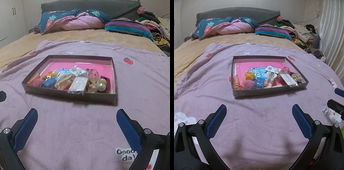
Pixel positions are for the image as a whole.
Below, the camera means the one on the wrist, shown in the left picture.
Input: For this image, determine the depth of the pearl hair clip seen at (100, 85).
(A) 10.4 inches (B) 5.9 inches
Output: A
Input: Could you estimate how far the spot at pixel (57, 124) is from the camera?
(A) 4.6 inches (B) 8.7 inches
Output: B
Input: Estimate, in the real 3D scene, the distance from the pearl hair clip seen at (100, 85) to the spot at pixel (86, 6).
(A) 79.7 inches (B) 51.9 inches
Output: A
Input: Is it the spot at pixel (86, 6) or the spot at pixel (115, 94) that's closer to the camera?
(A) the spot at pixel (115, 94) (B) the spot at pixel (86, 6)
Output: A
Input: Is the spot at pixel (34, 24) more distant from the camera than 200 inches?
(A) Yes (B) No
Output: B
